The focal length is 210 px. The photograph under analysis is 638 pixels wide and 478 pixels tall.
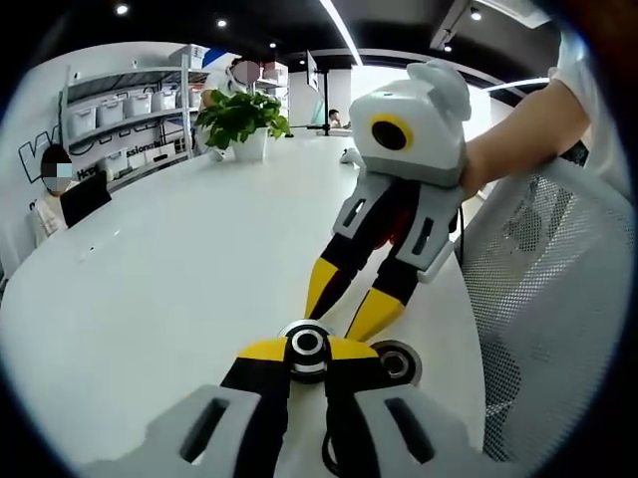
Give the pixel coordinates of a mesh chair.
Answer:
(558, 319)

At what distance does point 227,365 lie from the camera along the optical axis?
0.12 m

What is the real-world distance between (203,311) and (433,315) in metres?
0.20

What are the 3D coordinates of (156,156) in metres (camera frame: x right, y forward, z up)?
(-1.815, 1.758, 0.977)

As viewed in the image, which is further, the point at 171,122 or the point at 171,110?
the point at 171,122

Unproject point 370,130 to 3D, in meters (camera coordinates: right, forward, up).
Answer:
(0.034, 0.114, 0.069)

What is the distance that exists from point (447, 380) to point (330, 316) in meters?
0.11

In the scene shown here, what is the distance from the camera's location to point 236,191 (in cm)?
43.0

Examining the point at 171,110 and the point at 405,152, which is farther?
the point at 171,110

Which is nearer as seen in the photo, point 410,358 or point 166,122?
point 410,358

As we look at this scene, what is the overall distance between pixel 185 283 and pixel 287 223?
161 millimetres

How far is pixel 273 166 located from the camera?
630 millimetres

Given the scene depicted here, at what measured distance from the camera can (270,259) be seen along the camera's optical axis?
8.99 inches

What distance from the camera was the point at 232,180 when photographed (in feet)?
1.67

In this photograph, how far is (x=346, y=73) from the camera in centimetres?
419.9

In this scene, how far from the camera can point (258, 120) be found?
645 mm

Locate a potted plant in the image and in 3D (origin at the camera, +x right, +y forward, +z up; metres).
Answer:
[240, 119], at (-0.260, 0.621, 0.431)

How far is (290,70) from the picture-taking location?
4.35 m

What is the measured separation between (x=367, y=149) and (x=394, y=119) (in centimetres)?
3.9
